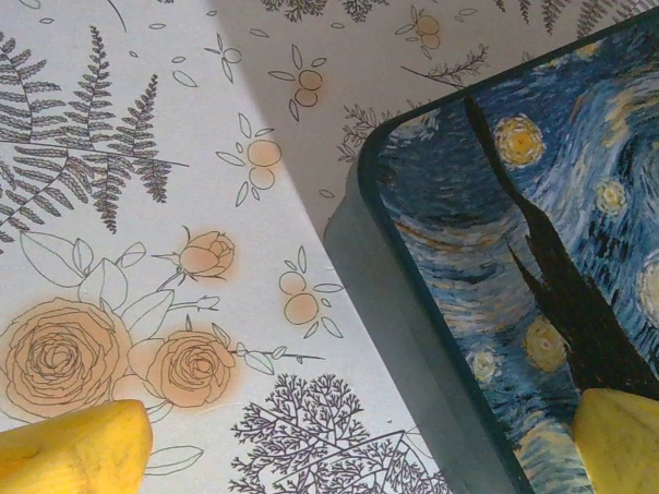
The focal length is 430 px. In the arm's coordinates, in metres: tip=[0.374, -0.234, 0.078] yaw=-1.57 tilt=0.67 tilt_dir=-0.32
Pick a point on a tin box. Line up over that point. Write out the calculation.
Tin box: at (524, 273)
Going straight down, the gripper lands at: (319, 387)
Error right in the image ≈ 0.036 m
Error up in the image ≈ 0.031 m
Image right, in the arm's axes = (cos(yaw), sin(yaw)) = (cos(-1.57), sin(-1.57)) = (0.001, -1.000)
Image up, in the arm's axes = (-sin(yaw), cos(yaw)) = (1.000, 0.001)
Move = error right · image right + error up · image up = 0.036 · (0.001, -1.000) + 0.031 · (1.000, 0.001) = (0.031, -0.036) m
New position = tip + move = (0.374, -0.234) + (0.031, -0.036) = (0.405, -0.270) m
Length of the move = √(0.031² + (-0.036)²) = 0.048 m
Lined up to begin with (within 0.02 m)? 0.048 ≥ 0.02, so no
